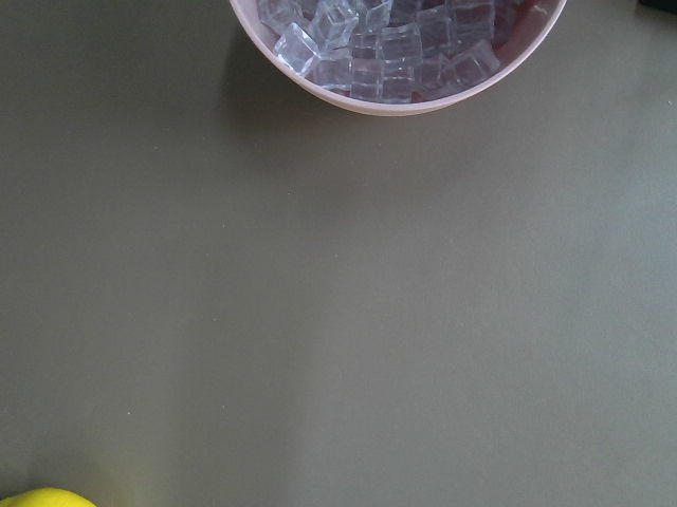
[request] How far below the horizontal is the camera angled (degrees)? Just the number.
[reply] 88
